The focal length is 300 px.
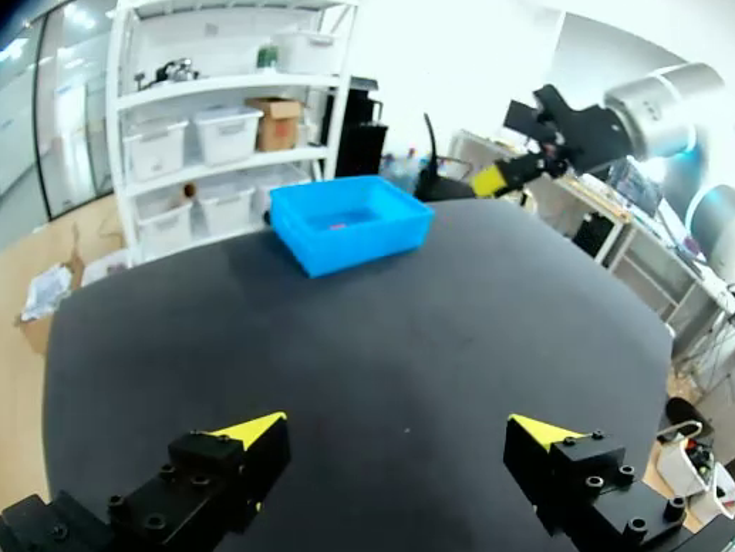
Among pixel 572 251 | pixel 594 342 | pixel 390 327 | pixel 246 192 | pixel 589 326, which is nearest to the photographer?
pixel 390 327

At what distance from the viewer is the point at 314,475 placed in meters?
0.213

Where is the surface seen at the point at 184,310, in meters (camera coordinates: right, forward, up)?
(-0.234, 0.329, -0.037)

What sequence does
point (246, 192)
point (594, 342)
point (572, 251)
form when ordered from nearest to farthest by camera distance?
point (594, 342) → point (572, 251) → point (246, 192)

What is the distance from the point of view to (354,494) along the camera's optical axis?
0.670 ft

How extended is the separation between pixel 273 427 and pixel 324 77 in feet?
5.204

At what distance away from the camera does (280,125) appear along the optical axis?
4.302 feet

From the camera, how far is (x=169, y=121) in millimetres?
1007

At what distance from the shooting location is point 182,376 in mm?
261

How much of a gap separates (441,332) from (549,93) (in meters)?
0.322

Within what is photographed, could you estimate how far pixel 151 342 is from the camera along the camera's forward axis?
27.9 centimetres

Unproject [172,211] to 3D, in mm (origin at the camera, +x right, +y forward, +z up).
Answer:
(-950, 1217, 337)

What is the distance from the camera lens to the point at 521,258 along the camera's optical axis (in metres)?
0.585

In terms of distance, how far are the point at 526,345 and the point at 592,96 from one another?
3.517 metres

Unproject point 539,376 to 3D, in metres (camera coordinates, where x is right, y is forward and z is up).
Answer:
(0.227, 0.334, -0.129)

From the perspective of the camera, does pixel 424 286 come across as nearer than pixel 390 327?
No

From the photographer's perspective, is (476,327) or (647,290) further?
(647,290)

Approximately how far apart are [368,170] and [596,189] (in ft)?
6.668

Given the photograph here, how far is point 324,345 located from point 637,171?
305.6cm

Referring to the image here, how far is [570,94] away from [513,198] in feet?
7.465

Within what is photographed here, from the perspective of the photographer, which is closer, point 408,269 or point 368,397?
point 368,397

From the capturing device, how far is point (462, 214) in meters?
0.704

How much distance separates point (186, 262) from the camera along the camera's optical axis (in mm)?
406
